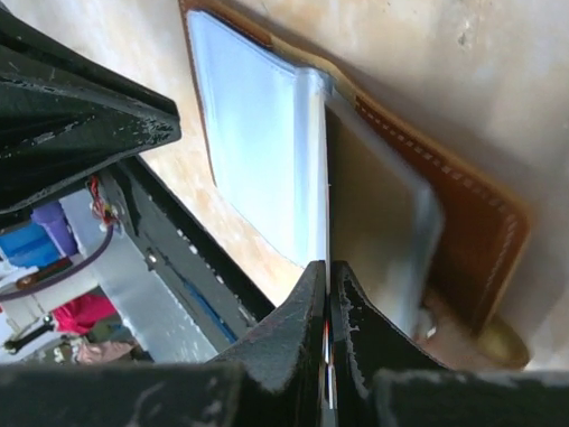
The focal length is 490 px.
From the lens, the spot at pixel (544, 369) is about 130 mm away.
The spot at pixel (59, 112) has a depth from the camera of 188 mm.
In this image, the depth of the spot at pixel (141, 22) is roughly 251 mm.
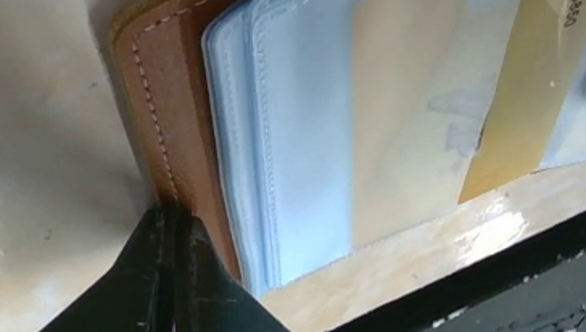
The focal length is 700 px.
From the lens, the spot at pixel (580, 113) is about 179 mm away.
The spot at pixel (177, 268) has a depth from the camera of 109 mm.
In this image, the depth of the spot at pixel (330, 208) is roughly 160 mm.
